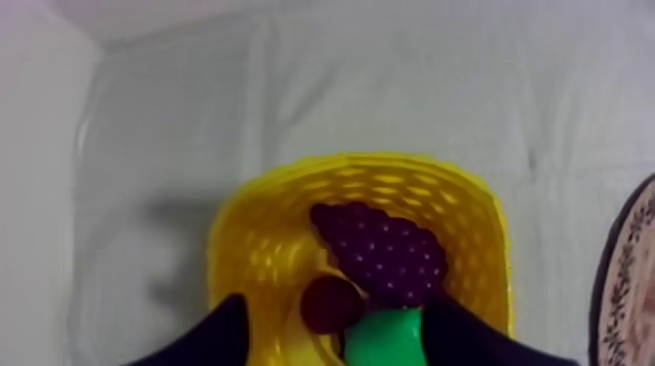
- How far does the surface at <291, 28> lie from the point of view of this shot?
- The range from the camera to the surface at <291, 28> is 38.7cm.
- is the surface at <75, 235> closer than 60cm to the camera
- Yes
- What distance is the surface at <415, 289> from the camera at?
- In this image, the depth of the surface at <415, 289> is roughly 27.5cm.
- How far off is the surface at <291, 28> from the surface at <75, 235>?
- The surface at <75, 235> and the surface at <291, 28> sit about 35.2cm from each other.
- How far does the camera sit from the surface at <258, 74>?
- The camera sees the surface at <258, 74> at a depth of 38.2cm.
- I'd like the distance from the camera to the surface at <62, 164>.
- In camera coordinates, the surface at <62, 164> has a depth of 38.3cm.
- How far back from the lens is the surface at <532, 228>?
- The camera sees the surface at <532, 228> at a depth of 31.3cm.
